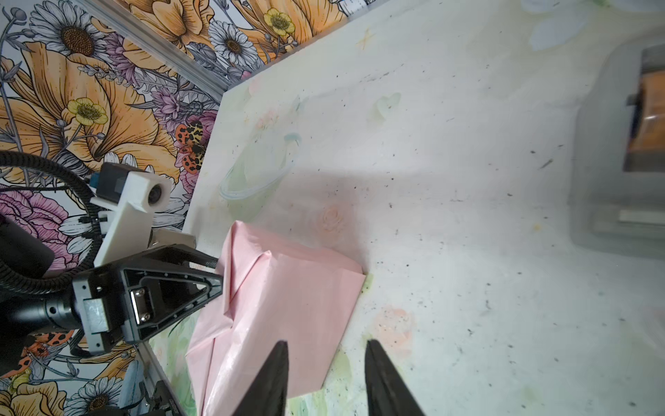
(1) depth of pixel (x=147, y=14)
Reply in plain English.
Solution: Looking through the camera, pixel (x=147, y=14) is about 56.0cm away.
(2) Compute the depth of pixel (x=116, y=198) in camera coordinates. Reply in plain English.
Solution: The scene depth at pixel (x=116, y=198) is 20.3cm.
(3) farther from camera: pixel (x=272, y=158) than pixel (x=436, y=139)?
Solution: Yes
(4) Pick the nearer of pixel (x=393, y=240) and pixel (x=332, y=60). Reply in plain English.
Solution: Of pixel (x=393, y=240) and pixel (x=332, y=60), the lower depth value goes to pixel (x=393, y=240).
